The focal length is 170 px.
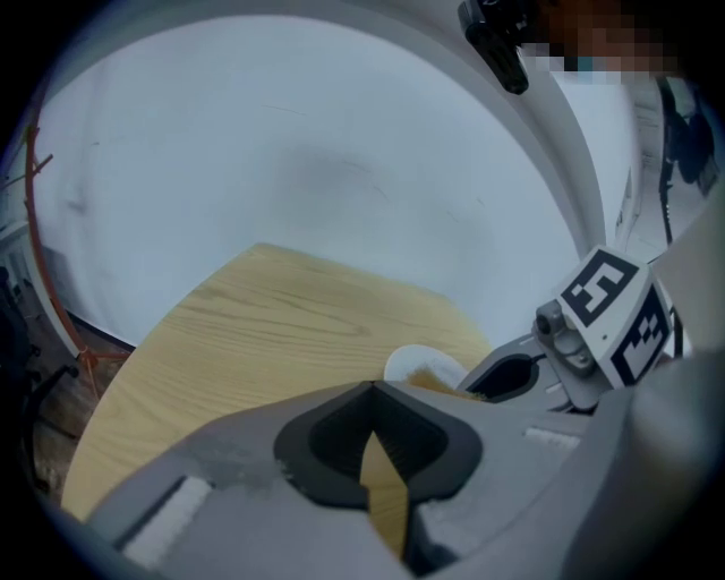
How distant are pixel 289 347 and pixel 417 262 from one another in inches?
16.14

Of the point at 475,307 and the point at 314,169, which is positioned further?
the point at 475,307

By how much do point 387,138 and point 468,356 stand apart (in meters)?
0.49

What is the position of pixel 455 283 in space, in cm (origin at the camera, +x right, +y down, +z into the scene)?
(30.3, -3.1, 53.4)

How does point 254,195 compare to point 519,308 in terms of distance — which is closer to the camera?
point 254,195

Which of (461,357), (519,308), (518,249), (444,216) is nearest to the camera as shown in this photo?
(461,357)

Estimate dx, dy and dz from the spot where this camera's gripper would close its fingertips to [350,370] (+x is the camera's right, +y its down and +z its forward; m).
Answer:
(-0.025, 0.035, 0.072)

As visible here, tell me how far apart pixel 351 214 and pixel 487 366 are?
15.32 inches

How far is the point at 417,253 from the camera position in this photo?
1.527ft

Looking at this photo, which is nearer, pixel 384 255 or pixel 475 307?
pixel 384 255

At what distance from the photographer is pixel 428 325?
33.3cm

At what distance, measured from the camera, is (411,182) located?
0.37 meters

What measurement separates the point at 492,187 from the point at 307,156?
51.0 centimetres

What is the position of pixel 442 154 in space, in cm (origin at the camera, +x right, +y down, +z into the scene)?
(18.9, -34.2, 33.3)

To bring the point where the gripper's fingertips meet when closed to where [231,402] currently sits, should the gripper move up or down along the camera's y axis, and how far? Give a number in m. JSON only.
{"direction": "down", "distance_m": 0.037}

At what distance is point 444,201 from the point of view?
0.40m

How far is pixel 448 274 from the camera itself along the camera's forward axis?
0.51 m

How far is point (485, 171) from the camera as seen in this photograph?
14.34 inches

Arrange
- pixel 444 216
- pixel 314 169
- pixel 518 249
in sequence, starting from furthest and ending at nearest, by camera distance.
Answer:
pixel 518 249 > pixel 444 216 > pixel 314 169

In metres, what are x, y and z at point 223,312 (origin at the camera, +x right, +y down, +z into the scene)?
(-0.174, 0.024, 0.175)

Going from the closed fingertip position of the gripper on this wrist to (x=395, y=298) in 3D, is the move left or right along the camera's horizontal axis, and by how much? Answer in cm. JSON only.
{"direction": "right", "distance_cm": 6.1}

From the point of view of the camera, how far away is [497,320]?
0.66 metres

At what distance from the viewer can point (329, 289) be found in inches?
12.30

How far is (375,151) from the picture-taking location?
0.32 meters

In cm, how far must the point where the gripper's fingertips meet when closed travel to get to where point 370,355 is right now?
10.8

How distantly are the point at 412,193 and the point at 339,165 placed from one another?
0.614 feet

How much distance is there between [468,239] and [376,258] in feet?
0.97
